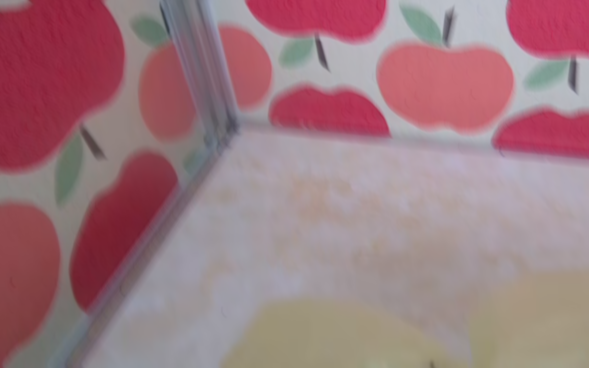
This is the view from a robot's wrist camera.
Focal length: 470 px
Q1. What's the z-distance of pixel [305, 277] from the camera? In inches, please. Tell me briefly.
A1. About 20.9 inches.

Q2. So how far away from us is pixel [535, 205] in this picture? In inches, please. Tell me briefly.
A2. Depth: 20.8 inches.

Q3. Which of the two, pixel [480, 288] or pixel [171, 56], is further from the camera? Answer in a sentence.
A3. The more distant is pixel [171, 56].

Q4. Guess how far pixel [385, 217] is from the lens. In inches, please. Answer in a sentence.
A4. Its depth is about 22.2 inches.

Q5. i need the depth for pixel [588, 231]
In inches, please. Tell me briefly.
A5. Around 19.3 inches.

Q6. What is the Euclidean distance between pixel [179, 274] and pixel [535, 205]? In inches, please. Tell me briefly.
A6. Best guess: 15.9 inches.

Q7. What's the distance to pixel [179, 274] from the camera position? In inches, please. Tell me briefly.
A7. Somewhere near 22.4 inches.

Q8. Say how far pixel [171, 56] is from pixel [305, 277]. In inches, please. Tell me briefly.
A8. roughly 13.1 inches

